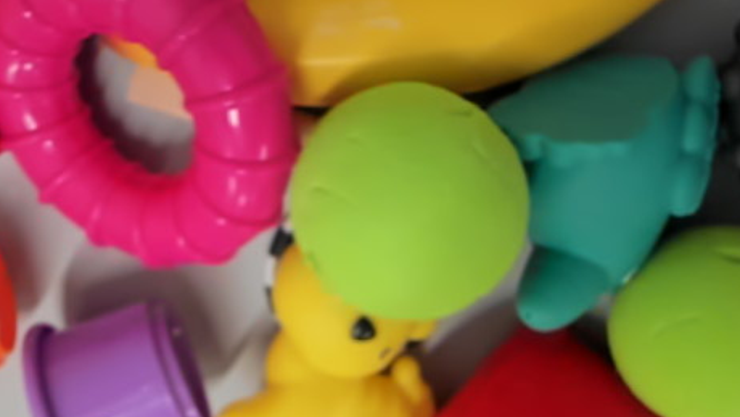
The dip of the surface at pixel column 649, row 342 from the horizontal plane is 54°.
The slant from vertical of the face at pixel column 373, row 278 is 60°.
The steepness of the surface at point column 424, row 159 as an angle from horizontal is 34°.
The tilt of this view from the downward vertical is 16°.
